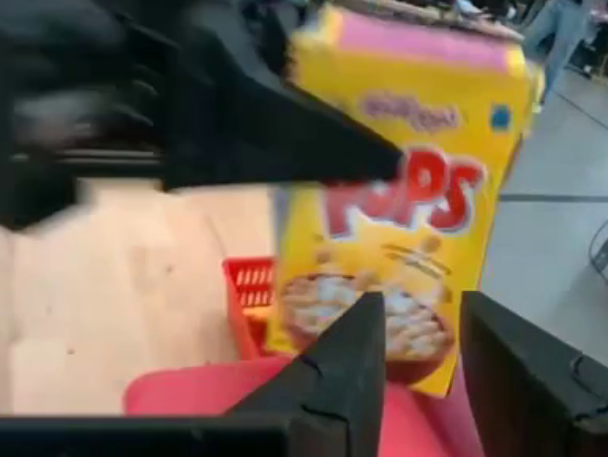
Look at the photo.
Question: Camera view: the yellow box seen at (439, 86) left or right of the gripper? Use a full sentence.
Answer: With respect to the fingers, the yellow box seen at (439, 86) is located on the right.

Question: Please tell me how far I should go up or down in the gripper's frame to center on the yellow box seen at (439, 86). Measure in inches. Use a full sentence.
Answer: Measured in the wrist cam image, the yellow box seen at (439, 86)'s vertical distance from the end effector's aim line is 1.5 inches up.

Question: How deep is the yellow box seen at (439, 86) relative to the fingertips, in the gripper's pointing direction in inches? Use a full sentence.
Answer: The forward distance from the fingertips along the approach axis to the yellow box seen at (439, 86) is 2.9 inches.

